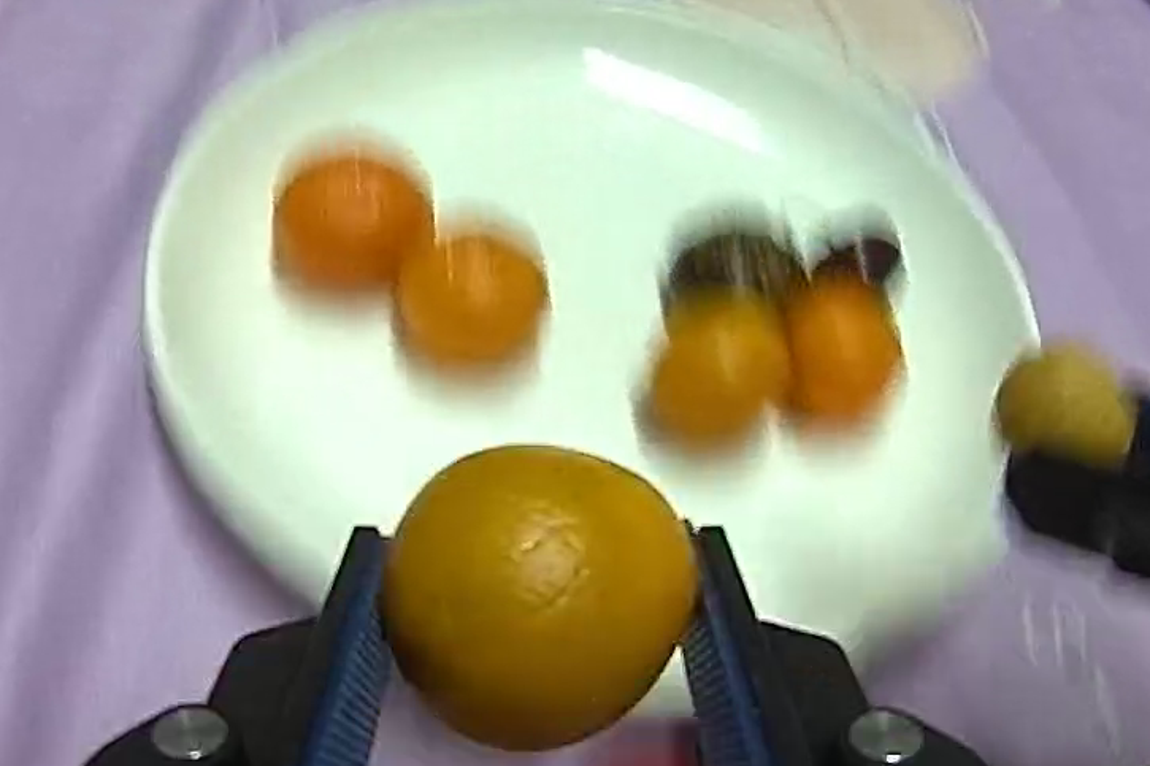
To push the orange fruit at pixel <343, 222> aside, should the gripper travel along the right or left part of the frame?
left
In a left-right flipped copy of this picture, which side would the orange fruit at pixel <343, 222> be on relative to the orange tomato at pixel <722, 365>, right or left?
right
